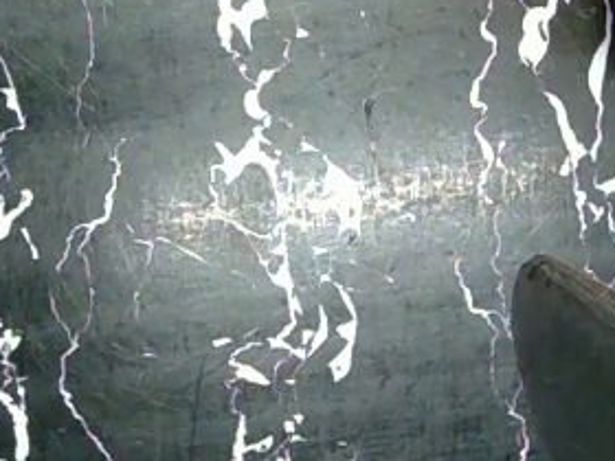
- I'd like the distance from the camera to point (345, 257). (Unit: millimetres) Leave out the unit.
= 337
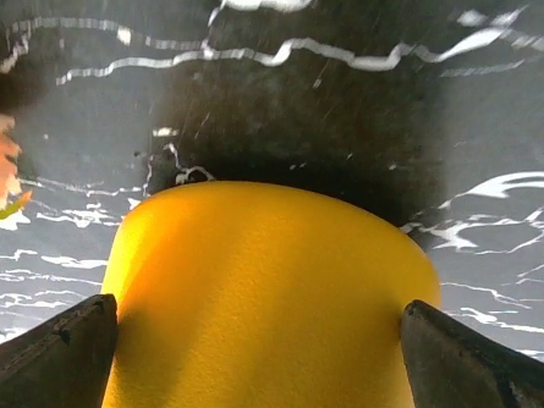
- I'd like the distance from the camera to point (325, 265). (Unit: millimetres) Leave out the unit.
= 141
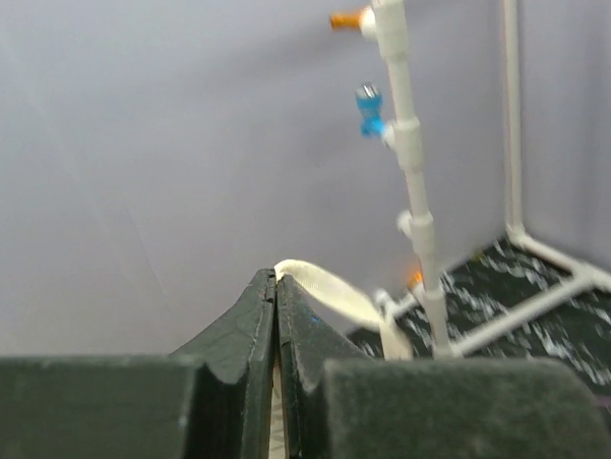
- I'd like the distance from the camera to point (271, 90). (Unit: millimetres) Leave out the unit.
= 692
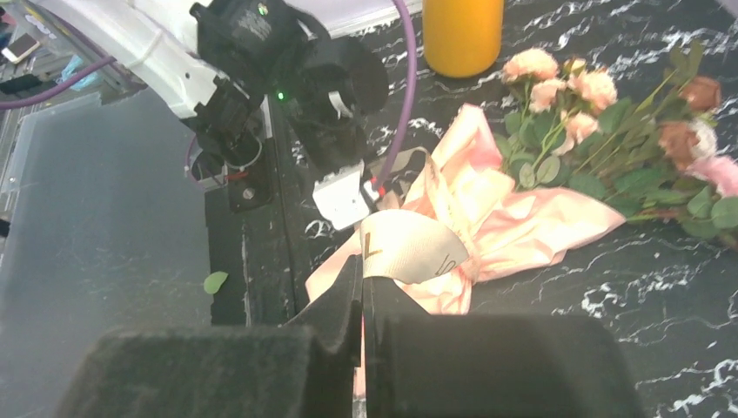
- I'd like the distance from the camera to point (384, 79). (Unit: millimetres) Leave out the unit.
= 347
